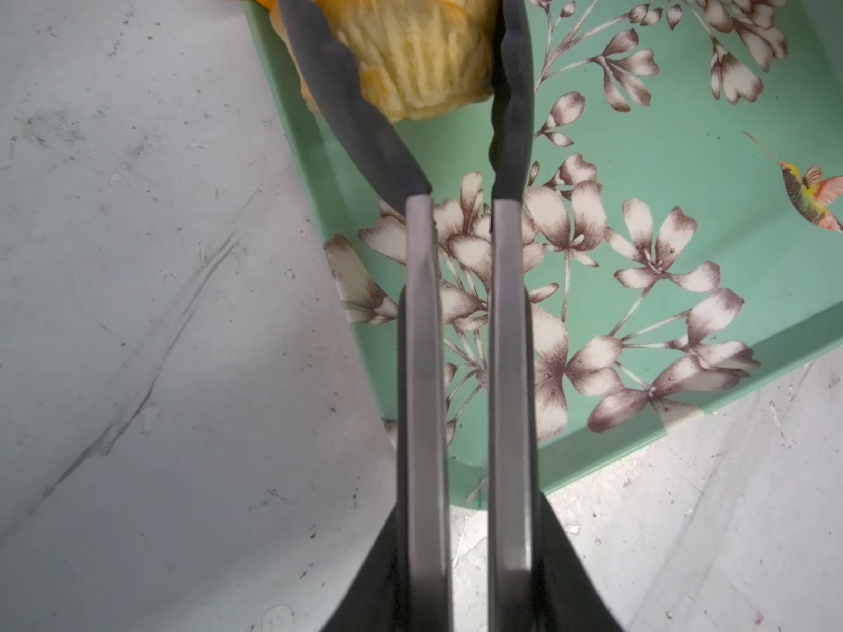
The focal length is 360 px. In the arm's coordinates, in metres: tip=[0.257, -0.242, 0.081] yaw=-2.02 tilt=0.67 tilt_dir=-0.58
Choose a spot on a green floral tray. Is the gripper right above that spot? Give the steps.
Green floral tray: pixel (695, 286)
Where the gripper would land: (470, 517)
Offset right in the picture ≈ 0.119 m
Offset up in the picture ≈ 0.076 m
Picture right, in the arm's axes = (cos(yaw), sin(yaw)) = (cos(-2.02), sin(-2.02)) = (-0.434, -0.901)
Picture up, in the arm's axes = (-sin(yaw), cos(yaw)) = (0.901, -0.434)
Move = offset right × picture right + offset up × picture up = 0.119 × (-0.434, -0.901) + 0.076 × (0.901, -0.434) = (0.017, -0.140) m
New position = tip + move = (0.257, -0.242) + (0.017, -0.140) = (0.274, -0.382) m
Length of the move = √(0.017² + (-0.140)²) = 0.141 m
Lined up (within 0.02 m)? 0.141 ≥ 0.02, so no
